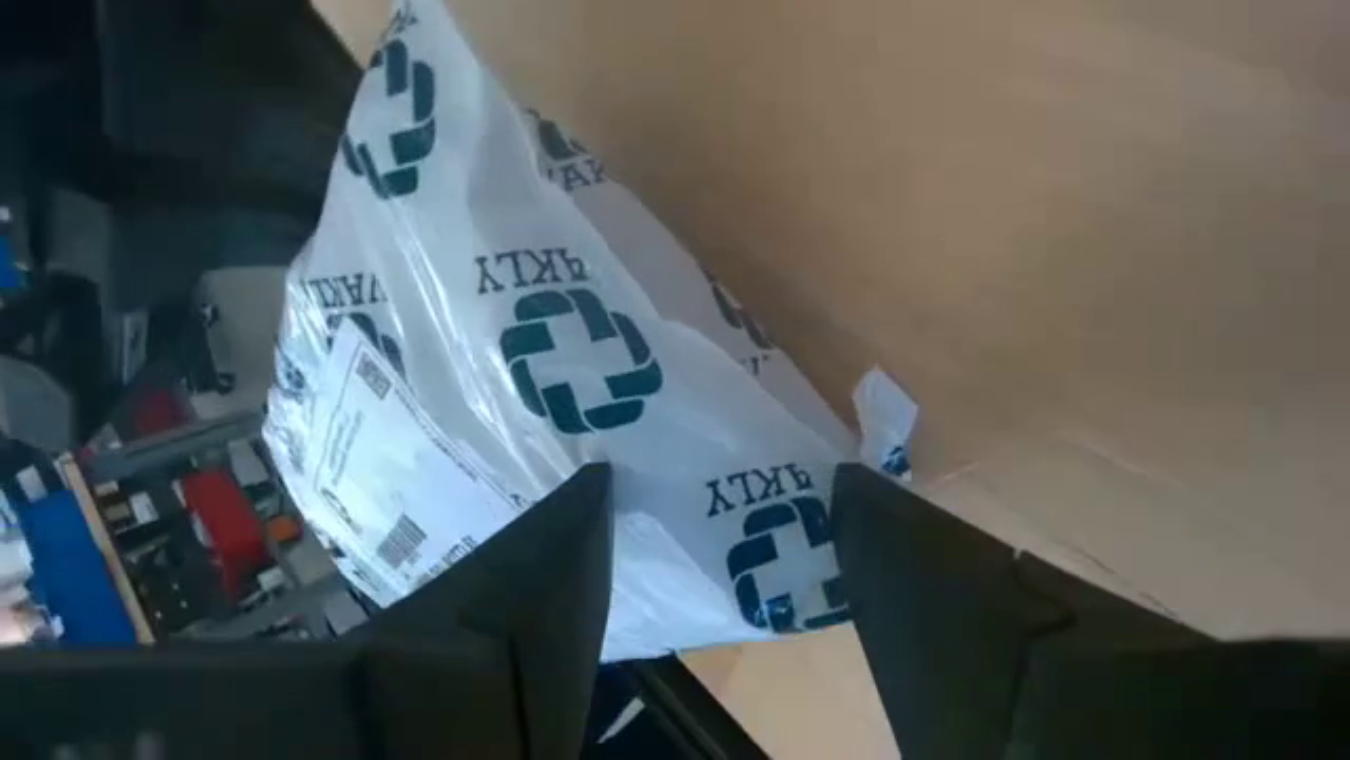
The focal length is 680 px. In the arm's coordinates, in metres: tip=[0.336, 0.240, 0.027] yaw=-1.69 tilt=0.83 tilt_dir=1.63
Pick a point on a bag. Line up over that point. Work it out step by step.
Bag: pixel (551, 381)
Spot straight below the gripper: (740, 494)
Gap right in the picture ≈ -0.021 m
Gap up in the picture ≈ 0.020 m
Picture right, in the arm's axes = (cos(yaw), sin(yaw)) = (cos(-1.69), sin(-1.69)) = (-0.119, -0.993)
Picture up, in the arm's axes = (-sin(yaw), cos(yaw)) = (0.993, -0.119)
Move = gap right × picture right + gap up × picture up = -0.021 × (-0.119, -0.993) + 0.020 × (0.993, -0.119) = (0.022, 0.018) m
Target = tip + move = (0.336, 0.240) + (0.022, 0.018) = (0.358, 0.258) m
Distance to move = √(0.022² + 0.018²) = 0.028 m
Lined up already (within 0.02 m)? 0.028 ≥ 0.02, so no
